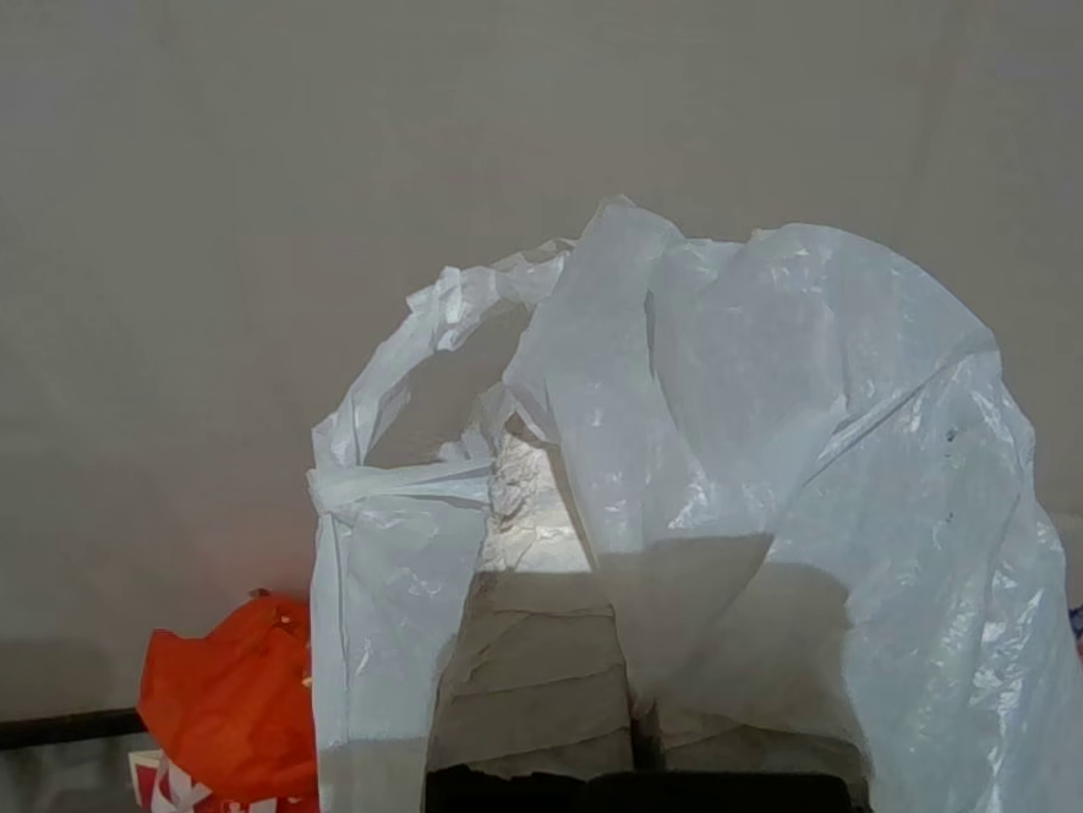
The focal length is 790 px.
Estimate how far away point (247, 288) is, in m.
0.616
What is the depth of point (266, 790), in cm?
71.8
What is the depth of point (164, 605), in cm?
87.3
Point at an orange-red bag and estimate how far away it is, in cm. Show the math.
Position in the image: (224, 681)
Edge pixels: (221, 623), (229, 798)
Size in pixels = √((229 - 221)² + (798 - 623)²) = 175 px
Actual size ≈ 16.4 cm
Distance = focal length × actual size / size in pixels = 790 × 16.4 / 175 = 74.0 cm
